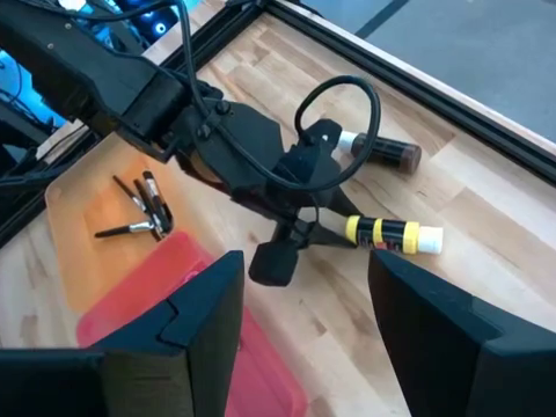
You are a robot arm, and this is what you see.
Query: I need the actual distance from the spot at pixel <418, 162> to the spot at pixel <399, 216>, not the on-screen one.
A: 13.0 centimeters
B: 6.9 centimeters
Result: B
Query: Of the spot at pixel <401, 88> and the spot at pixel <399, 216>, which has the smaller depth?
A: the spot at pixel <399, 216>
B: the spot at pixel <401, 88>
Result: A
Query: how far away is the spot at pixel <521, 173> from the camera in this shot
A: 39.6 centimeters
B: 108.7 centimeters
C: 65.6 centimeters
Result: A
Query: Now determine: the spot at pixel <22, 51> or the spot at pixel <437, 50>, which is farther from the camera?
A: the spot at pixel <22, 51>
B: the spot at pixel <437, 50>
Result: B
